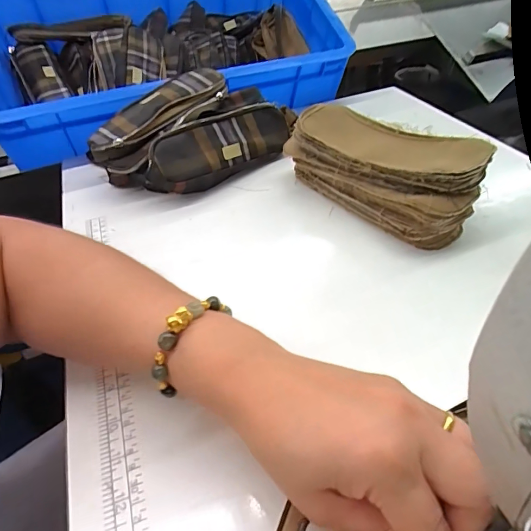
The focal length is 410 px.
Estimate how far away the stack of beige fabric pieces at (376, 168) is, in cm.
42.0
